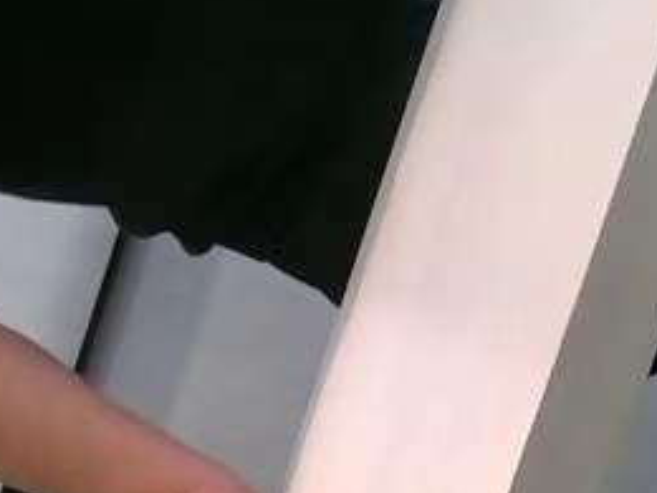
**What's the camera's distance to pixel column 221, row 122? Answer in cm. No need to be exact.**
64 cm

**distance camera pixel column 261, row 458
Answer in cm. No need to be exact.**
131 cm

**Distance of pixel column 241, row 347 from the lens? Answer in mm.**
1306 mm

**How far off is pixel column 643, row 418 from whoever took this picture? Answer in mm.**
1402 mm

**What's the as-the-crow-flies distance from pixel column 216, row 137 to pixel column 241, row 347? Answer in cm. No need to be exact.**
70 cm

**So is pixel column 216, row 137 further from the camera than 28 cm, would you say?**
yes

